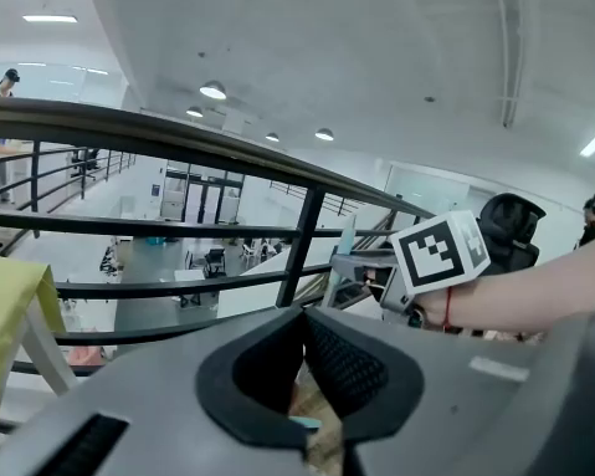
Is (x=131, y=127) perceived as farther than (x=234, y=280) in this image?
No

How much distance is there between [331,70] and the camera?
9.137ft

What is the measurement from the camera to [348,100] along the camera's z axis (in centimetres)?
354.0

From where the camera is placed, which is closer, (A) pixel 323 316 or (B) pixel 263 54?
(A) pixel 323 316

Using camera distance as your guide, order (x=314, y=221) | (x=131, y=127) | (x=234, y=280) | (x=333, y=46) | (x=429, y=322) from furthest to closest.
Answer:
1. (x=333, y=46)
2. (x=314, y=221)
3. (x=234, y=280)
4. (x=131, y=127)
5. (x=429, y=322)

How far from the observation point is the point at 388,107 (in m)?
3.325

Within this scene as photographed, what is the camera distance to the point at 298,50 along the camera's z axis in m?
2.421

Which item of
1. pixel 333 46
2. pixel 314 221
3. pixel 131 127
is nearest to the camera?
pixel 131 127

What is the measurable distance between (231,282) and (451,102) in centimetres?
458.5

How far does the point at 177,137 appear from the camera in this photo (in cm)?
30.2

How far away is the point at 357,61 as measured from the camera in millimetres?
2405

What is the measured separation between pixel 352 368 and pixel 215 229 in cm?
45.9

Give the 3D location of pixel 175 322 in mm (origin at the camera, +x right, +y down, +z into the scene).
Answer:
(-2680, 1952, 3642)

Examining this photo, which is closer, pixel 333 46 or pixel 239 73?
pixel 333 46

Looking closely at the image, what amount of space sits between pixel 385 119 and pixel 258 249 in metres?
5.250

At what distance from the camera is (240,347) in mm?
68

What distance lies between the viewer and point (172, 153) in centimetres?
31.5

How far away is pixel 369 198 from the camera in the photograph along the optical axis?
83.6 cm

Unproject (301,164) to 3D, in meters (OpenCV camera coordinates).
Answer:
(0.011, -0.214, 0.520)

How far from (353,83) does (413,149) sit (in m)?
2.497

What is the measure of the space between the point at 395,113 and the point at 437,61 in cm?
163.1

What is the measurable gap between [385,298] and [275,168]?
0.407 metres

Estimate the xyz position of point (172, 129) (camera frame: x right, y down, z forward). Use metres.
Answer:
(-0.250, -0.207, 0.290)
